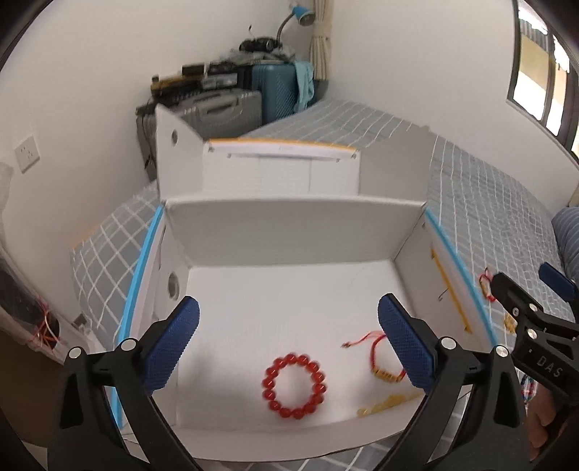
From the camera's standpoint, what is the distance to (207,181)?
16.75 inches

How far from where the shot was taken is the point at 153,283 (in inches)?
7.19

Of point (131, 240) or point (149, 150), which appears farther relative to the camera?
point (149, 150)

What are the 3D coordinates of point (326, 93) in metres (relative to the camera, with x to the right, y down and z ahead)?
(0.219, -0.838, 1.080)

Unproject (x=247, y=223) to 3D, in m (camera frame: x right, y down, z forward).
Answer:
(-0.047, -0.017, 0.254)

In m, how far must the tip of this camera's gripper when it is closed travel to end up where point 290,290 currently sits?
0.17

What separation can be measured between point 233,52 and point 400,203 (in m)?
0.98

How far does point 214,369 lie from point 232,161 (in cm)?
37.5

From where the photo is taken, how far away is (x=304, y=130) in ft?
2.55

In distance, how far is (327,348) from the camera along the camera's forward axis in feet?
0.80

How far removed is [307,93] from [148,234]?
3.373 ft

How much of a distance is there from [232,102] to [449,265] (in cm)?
78.5

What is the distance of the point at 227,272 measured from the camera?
0.30 metres

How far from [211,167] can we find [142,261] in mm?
308

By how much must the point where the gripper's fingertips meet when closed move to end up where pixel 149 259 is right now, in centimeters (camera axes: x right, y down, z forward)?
(-12.8, -1.5, 4.5)

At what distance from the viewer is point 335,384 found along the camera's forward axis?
8.33 inches

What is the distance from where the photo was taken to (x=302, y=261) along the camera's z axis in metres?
0.32

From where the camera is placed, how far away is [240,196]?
0.23 metres

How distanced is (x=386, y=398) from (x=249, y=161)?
0.47m

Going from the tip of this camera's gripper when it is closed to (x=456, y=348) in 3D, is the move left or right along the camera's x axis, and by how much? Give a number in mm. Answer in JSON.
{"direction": "right", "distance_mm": 63}

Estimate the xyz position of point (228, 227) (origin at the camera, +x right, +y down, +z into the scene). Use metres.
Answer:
(-0.070, -0.012, 0.254)

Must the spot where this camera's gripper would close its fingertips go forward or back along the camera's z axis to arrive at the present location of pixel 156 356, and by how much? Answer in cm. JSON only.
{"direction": "back", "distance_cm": 6.7}

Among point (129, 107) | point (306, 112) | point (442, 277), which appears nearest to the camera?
point (442, 277)

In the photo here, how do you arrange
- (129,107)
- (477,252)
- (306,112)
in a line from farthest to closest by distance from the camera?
1. (306,112)
2. (129,107)
3. (477,252)

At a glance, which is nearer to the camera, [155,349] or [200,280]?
[155,349]

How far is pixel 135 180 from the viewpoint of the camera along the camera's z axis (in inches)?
27.88

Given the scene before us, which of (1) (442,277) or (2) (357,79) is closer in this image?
(1) (442,277)
